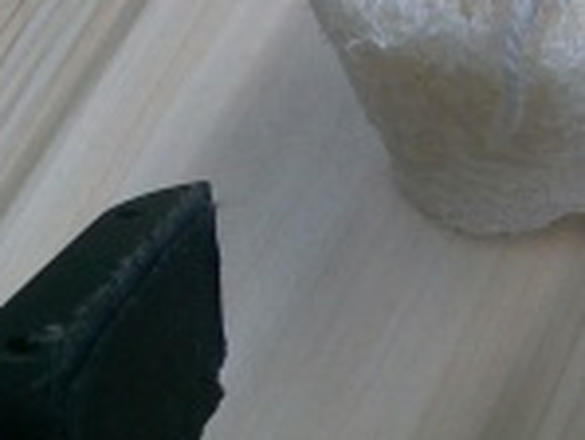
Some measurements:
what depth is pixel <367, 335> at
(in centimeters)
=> 18 cm.
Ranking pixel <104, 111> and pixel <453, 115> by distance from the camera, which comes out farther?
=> Pixel <104, 111>.
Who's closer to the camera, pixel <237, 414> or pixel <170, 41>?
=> Pixel <237, 414>.
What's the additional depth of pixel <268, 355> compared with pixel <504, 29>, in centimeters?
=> 8 cm.
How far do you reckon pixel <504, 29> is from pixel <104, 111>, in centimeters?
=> 13 cm.
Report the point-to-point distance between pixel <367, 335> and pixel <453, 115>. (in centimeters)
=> 7 cm.
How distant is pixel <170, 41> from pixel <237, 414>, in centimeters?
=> 9 cm.
